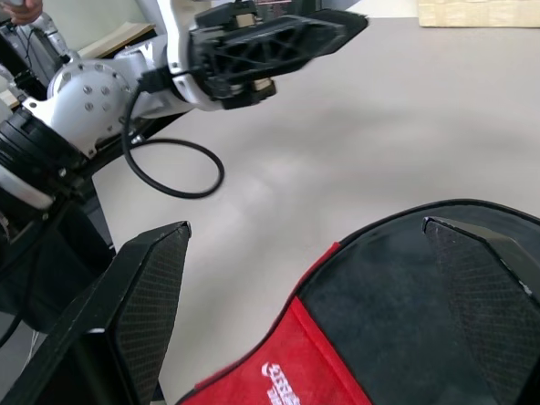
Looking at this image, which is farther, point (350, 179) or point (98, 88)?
point (350, 179)

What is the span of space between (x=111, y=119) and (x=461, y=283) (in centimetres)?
25.0

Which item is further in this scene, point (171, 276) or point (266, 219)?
point (266, 219)

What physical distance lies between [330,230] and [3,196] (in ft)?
0.828

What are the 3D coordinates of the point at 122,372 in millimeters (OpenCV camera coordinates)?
(-26, 30, 62)

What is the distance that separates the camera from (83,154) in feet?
0.854

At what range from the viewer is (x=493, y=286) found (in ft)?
0.244

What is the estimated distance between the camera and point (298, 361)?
0.745ft

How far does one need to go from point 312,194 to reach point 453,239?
0.921 ft

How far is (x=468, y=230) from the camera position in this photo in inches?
3.38

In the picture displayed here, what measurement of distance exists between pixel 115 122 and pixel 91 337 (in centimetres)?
23.7

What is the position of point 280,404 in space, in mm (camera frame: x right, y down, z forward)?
(6, 120, 213)

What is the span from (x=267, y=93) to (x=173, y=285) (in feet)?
0.627

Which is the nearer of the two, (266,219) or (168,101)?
(168,101)

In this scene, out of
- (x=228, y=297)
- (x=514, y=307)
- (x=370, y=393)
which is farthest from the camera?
(x=228, y=297)

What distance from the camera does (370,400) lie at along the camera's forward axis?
0.198 metres

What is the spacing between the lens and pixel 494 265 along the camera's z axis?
7.3cm

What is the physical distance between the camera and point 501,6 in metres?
0.456

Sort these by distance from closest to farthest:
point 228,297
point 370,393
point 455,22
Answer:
1. point 370,393
2. point 228,297
3. point 455,22

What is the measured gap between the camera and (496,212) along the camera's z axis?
0.791 feet

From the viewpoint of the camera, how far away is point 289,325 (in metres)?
0.245

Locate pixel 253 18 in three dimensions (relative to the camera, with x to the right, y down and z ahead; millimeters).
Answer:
(-11, -118, 229)

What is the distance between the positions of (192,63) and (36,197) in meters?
0.144
